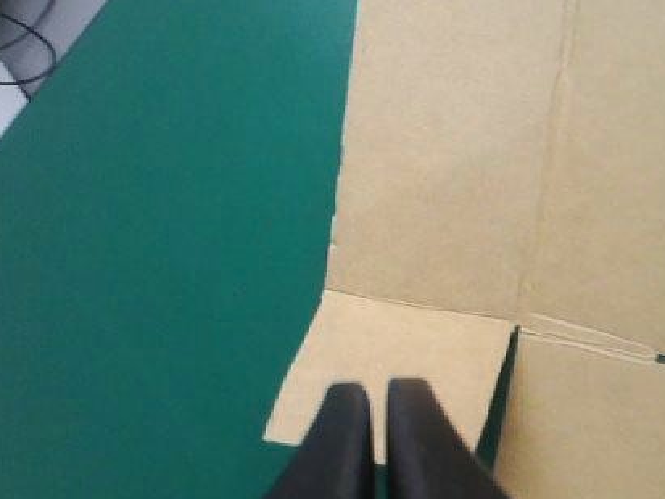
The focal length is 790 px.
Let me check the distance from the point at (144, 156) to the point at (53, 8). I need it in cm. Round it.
167

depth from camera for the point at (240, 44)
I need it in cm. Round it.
49

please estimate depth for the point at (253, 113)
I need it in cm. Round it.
48

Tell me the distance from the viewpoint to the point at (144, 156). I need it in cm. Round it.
53

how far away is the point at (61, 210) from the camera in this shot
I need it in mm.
568

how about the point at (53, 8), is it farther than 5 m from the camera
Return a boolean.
False

